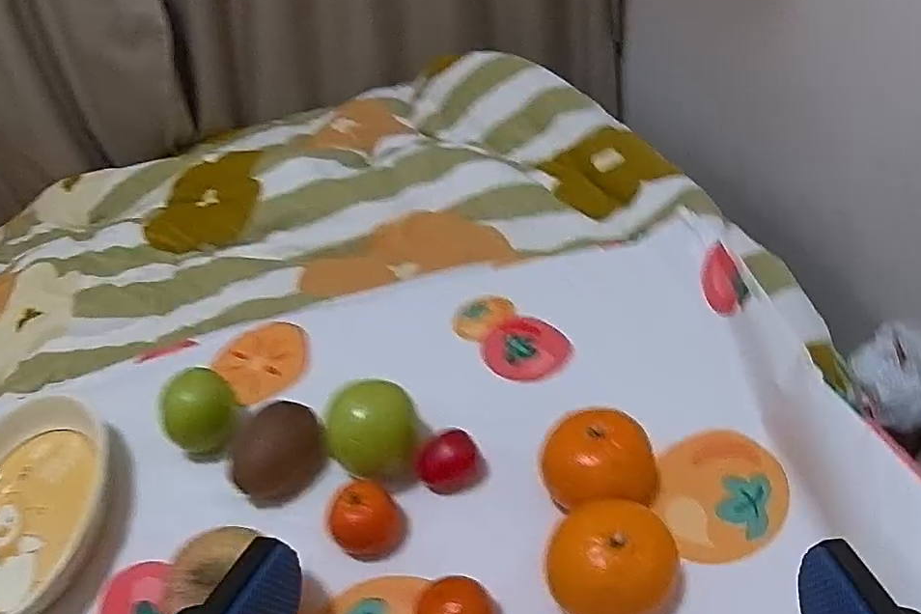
(1) The kiwi at (279, 449) — depth (m)?
Solution: 0.310 m.
(2) how wide would u say the red apple at (450, 458) is
I need it in m.
Solution: 0.036 m.
(3) Does the orange at (611, 562) or the red apple at (450, 458) sit farther from the camera?
Solution: The red apple.
